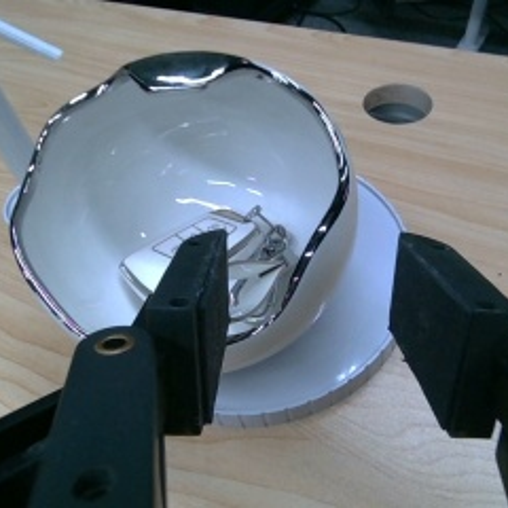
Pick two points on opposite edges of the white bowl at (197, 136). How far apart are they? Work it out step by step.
Physical size ≈ 13.4 cm
Opposite edges: (31, 169), (353, 241)
Apparent size = sqrt((353 - 31)^2 + (241 - 169)^2) = 330 px
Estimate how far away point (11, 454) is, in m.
0.064
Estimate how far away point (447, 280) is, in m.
0.084
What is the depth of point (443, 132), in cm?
31.2
